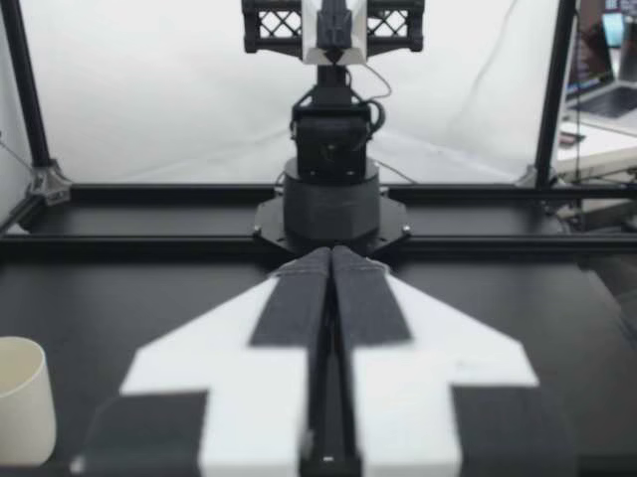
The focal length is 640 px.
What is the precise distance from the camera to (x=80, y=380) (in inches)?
21.75

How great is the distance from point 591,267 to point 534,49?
0.307 metres

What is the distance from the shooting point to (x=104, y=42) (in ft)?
2.692

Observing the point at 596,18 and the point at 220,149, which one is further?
the point at 596,18

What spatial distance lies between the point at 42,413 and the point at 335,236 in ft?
1.186

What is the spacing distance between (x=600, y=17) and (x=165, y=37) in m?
0.982

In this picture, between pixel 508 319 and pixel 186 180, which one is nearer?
pixel 508 319

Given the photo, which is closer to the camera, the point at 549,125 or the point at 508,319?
the point at 508,319

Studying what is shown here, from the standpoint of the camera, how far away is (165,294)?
666 mm

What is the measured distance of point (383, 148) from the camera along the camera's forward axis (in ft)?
3.107

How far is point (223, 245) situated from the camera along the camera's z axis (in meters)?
0.735

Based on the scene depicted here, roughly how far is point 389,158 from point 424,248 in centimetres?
24.4

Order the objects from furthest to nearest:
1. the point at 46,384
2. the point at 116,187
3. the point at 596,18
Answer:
the point at 596,18 → the point at 116,187 → the point at 46,384

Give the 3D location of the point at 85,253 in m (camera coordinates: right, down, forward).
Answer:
(-0.292, 0.022, 0.731)

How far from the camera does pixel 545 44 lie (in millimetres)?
843

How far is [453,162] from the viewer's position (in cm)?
93.5

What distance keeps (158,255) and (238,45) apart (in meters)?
0.317

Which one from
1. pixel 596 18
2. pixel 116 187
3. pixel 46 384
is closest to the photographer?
pixel 46 384

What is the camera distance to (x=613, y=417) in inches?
20.16

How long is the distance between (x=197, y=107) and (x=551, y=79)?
484mm

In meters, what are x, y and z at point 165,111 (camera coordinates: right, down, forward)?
(-0.239, -0.171, 0.877)

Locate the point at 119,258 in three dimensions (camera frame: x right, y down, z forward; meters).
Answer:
(-0.251, 0.028, 0.729)

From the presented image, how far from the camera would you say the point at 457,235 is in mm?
755
